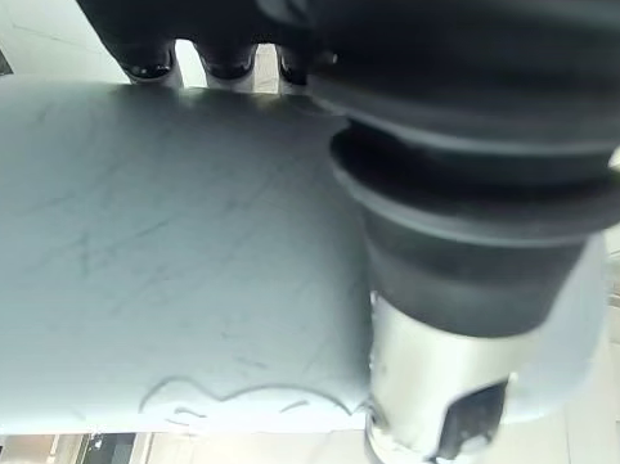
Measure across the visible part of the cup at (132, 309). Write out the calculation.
Actual size ~ 7.5 cm
Edge pixels: (131, 85), (134, 430)
Size in pixels = sqrt((134 - 131)**2 + (430 - 85)**2) = 345 px
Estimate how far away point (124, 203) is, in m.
0.077
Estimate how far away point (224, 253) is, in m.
0.077
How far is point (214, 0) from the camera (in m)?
0.065
